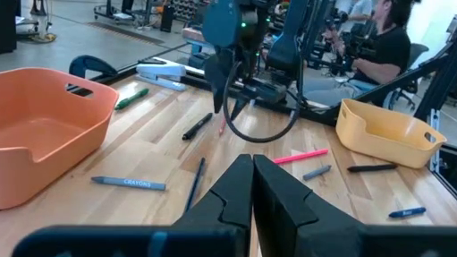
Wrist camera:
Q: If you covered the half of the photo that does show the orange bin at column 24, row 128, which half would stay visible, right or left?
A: right
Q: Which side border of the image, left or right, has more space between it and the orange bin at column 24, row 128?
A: right
